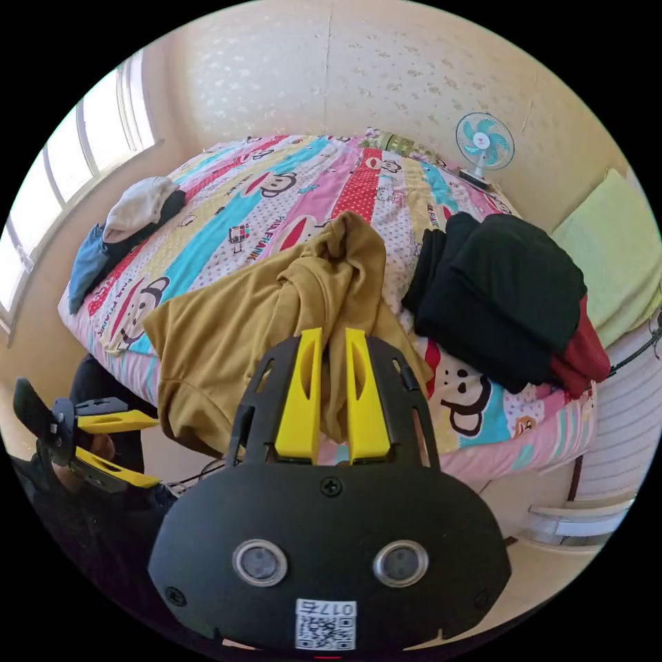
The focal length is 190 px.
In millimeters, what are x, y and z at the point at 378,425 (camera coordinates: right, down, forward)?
(18, 33, 67)

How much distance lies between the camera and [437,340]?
0.962 ft

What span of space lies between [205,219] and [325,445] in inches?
26.88

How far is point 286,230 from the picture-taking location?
0.45 metres

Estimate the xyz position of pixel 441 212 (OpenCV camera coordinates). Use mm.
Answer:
(397, -449, 538)

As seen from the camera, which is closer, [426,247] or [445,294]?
[445,294]

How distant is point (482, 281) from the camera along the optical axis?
0.770 ft

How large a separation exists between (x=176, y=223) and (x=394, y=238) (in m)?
0.70

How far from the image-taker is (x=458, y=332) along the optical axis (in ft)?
0.84

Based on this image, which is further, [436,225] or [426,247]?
[436,225]

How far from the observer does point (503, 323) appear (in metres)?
0.23

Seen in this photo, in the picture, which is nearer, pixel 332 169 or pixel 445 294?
pixel 445 294

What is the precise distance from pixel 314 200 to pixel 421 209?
1.167 ft

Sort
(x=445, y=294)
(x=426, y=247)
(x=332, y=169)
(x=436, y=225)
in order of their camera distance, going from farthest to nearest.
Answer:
1. (x=332, y=169)
2. (x=436, y=225)
3. (x=426, y=247)
4. (x=445, y=294)

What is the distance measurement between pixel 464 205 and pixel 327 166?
628 mm

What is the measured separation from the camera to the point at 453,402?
0.27m

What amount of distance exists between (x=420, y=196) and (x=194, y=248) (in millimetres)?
791

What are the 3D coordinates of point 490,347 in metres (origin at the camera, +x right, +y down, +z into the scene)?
(0.250, 0.015, 0.241)

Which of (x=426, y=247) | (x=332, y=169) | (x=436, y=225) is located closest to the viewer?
(x=426, y=247)

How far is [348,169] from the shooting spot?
65.3 centimetres

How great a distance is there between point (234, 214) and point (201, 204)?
0.21 metres

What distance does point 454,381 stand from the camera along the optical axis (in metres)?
0.28

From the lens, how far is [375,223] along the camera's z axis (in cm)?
46.2
